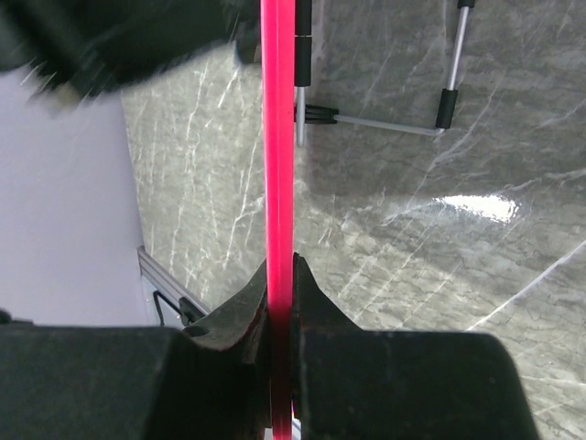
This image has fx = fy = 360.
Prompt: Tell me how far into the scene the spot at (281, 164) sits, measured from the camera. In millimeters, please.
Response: approx. 83 millimeters

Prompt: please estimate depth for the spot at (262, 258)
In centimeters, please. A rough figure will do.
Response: approx. 48 centimeters

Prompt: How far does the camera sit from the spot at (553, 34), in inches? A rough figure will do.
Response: approx. 8 inches

